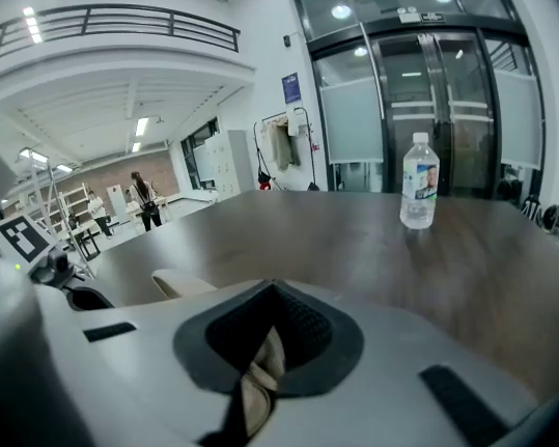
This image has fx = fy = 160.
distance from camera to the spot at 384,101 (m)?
~1.525 meters.
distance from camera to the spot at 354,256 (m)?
~0.262 meters.
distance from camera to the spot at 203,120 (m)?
~3.762 meters.
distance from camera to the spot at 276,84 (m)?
~2.023 meters.
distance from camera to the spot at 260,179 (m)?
~2.789 meters.
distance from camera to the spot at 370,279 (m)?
~0.211 meters.
